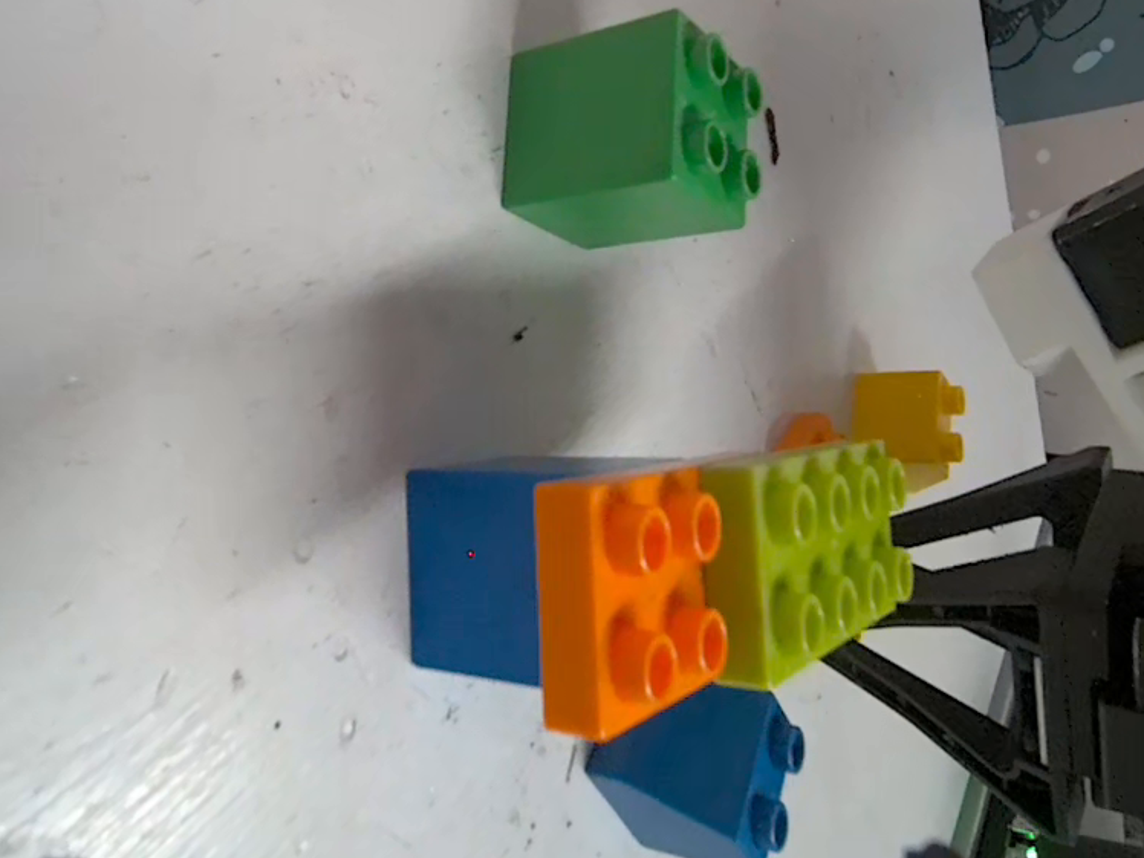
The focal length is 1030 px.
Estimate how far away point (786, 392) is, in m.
0.318
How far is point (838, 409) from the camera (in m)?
0.354
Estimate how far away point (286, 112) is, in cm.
16.3
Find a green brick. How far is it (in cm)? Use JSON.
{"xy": [635, 107], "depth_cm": 19.2}
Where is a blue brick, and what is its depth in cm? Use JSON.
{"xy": [687, 776], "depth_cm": 21.2}
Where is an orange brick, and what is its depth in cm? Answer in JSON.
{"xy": [635, 643], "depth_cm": 13.8}
